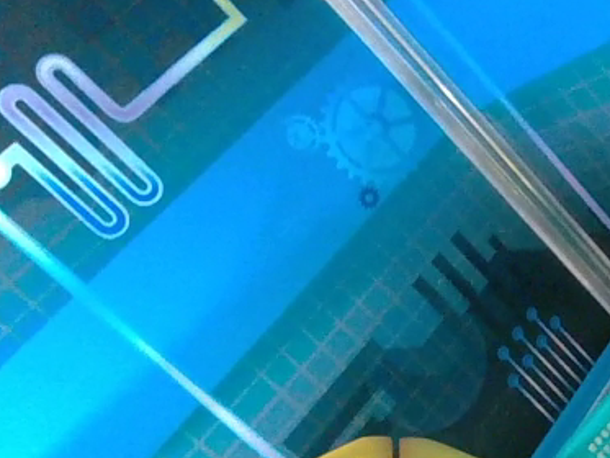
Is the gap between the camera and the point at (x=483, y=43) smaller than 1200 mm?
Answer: yep
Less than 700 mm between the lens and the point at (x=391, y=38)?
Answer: nope
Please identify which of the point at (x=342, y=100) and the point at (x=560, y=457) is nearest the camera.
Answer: the point at (x=560, y=457)
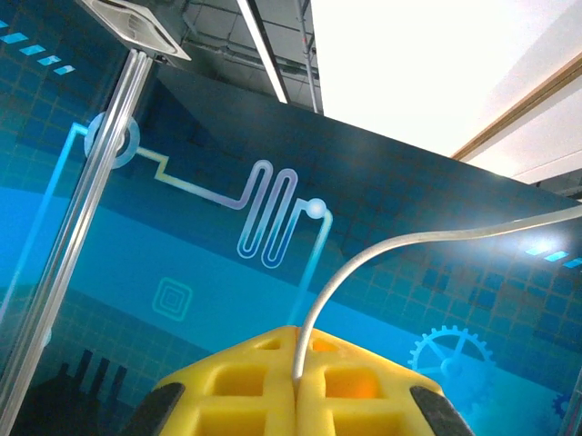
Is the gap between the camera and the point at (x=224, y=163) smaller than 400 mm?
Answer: nope
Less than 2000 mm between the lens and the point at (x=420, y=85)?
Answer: nope
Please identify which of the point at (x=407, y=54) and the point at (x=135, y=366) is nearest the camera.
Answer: the point at (x=135, y=366)
